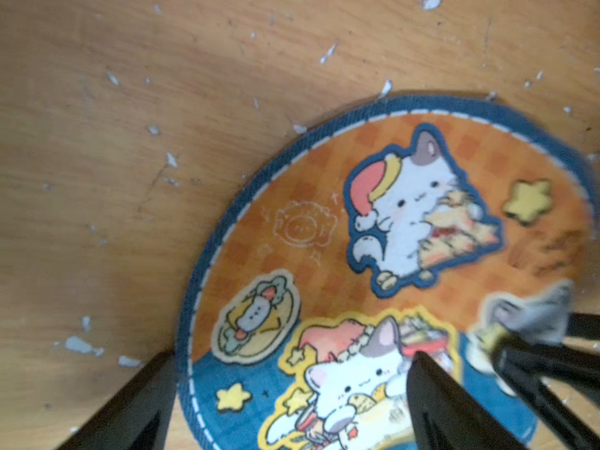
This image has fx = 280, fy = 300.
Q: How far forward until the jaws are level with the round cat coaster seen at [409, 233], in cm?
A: 2.7 cm.
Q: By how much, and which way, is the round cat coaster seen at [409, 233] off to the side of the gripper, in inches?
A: Right 2.0 in.
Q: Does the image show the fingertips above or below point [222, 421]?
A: Above.
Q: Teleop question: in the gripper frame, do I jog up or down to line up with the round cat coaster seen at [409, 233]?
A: Up.
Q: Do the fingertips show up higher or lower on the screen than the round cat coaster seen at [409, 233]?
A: Lower.
